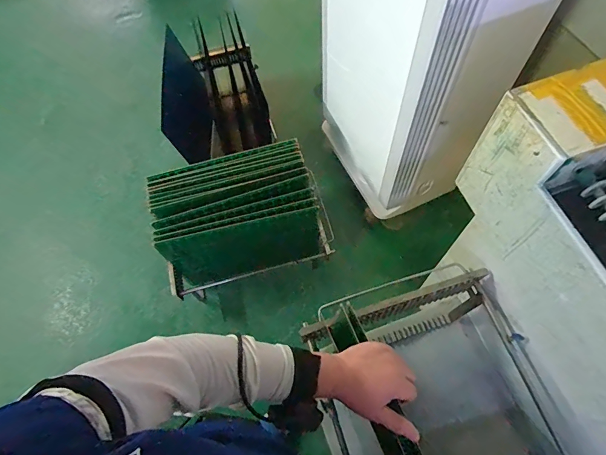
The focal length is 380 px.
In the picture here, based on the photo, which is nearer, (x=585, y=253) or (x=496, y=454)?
(x=585, y=253)

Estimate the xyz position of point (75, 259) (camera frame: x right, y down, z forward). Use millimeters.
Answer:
(-1024, 143, 1713)

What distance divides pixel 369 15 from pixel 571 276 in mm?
1114

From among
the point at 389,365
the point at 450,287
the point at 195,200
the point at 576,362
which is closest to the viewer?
the point at 389,365

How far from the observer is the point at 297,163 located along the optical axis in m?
1.375

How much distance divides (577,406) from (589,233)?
330 mm

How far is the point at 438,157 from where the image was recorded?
1.406 meters

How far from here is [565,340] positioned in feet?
2.188

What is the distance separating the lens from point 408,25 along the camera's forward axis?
4.452 ft

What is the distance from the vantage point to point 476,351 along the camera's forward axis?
0.972 m

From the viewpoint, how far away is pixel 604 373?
1.990 ft

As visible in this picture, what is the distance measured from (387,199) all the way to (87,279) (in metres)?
1.327

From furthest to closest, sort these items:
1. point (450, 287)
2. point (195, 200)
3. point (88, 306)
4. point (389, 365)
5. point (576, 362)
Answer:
point (88, 306), point (195, 200), point (450, 287), point (576, 362), point (389, 365)

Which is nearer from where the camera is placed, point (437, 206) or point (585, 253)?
point (585, 253)

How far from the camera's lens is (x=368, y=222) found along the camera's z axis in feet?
5.772

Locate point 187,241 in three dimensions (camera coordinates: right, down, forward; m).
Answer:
(-0.434, 0.053, 1.428)

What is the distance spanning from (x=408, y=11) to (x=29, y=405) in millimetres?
1475

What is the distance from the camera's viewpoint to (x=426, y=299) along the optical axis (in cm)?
83.5

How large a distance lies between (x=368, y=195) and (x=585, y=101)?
3.672 ft

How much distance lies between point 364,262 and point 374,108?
695 millimetres

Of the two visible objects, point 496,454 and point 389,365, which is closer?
point 389,365

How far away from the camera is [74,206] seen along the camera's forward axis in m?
1.786

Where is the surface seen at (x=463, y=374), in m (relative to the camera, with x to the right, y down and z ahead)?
(0.406, 0.373, 0.964)
